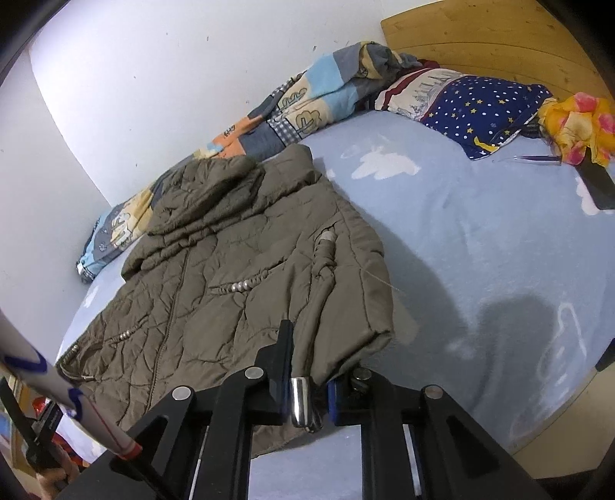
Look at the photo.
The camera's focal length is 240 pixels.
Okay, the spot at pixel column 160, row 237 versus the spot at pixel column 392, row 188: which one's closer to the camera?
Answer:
the spot at pixel column 392, row 188
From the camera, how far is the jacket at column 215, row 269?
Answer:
318 mm
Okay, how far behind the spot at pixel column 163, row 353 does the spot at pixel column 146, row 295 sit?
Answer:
107 mm
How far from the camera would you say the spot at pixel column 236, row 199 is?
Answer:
382 mm
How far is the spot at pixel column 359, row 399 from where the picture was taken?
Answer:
69 mm
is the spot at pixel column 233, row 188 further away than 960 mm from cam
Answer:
no
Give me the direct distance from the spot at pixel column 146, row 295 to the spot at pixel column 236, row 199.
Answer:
240 mm
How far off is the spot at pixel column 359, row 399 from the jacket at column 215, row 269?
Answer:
290 mm
